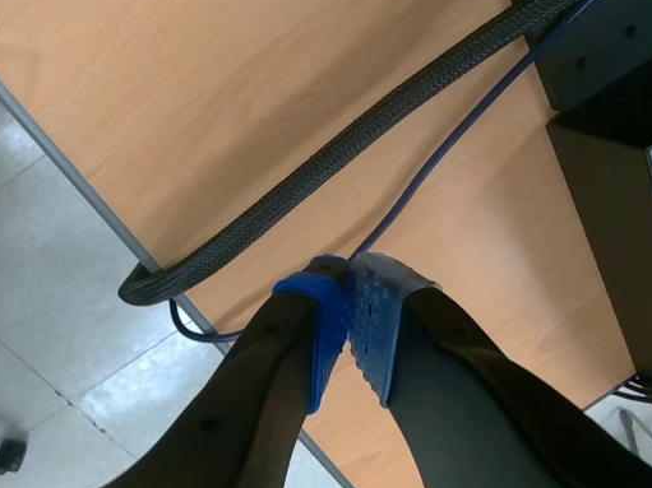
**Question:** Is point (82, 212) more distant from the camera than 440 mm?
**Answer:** yes

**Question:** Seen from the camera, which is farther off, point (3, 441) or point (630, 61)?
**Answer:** I'd go with point (3, 441).

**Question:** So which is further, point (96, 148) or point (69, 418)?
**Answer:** Point (69, 418), it's more distant.

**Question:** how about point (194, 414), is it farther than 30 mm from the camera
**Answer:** yes

